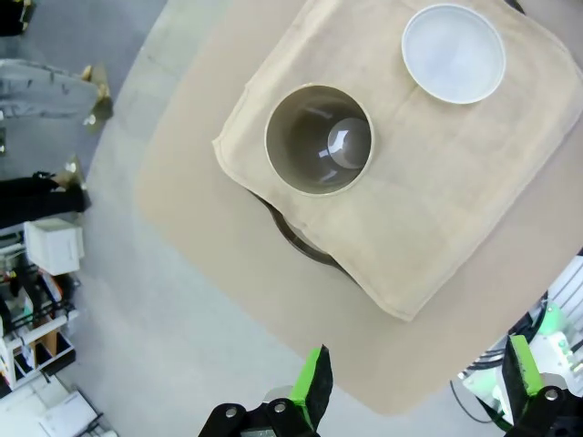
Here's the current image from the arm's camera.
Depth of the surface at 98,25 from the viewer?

4.8 ft

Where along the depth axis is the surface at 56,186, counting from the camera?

5.2 ft

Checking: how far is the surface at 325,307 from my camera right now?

1.5 ft

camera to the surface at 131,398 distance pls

6.2 ft

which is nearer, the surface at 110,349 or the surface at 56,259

the surface at 56,259

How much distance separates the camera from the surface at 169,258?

4.9 ft

